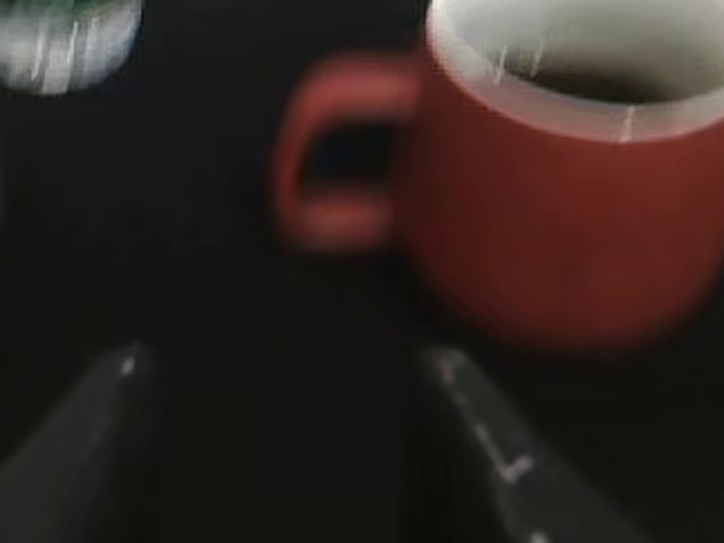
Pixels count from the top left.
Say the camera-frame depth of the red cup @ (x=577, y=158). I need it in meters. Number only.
0.247
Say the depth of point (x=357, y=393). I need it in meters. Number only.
0.289
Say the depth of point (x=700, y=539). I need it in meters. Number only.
0.268
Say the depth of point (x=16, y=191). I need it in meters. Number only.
0.330
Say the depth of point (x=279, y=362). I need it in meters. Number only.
0.293
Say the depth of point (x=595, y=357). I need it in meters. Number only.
0.300
